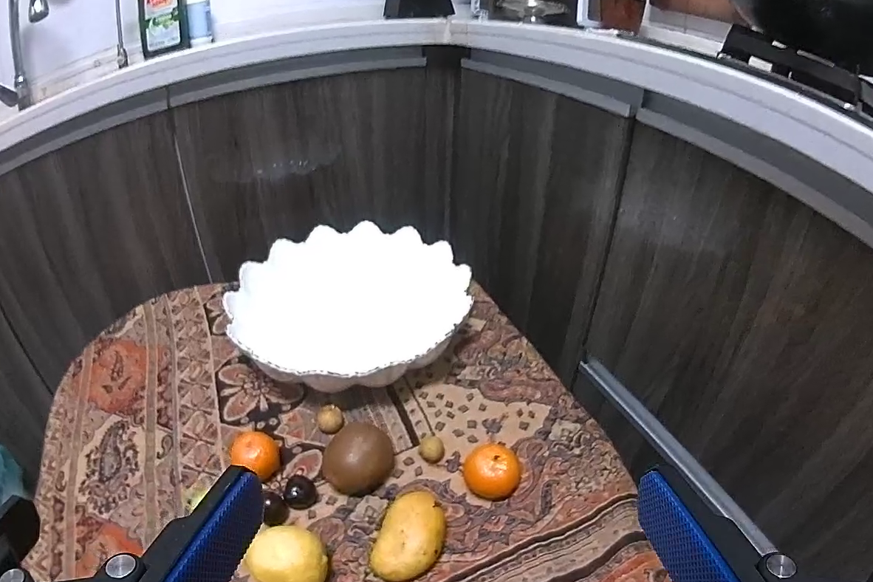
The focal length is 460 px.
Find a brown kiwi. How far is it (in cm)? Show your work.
Pixel: (359, 459)
Endpoints: (331, 440), (387, 480)
Apparent span = sqrt((387 - 331)**2 + (480 - 440)**2) = 69 px
Physical span ~ 5.8 cm
Depth = focal length * physical span / apparent span = 460 * 5.8 / 69 = 38.7 cm
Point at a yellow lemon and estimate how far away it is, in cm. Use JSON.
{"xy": [286, 560], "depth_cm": 28.0}
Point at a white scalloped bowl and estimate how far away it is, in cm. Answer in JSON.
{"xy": [348, 329], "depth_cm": 53.3}
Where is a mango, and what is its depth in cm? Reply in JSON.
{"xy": [408, 536], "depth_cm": 31.4}
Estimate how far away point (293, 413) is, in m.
0.444
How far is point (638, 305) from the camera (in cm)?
47.7
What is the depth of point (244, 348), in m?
0.426
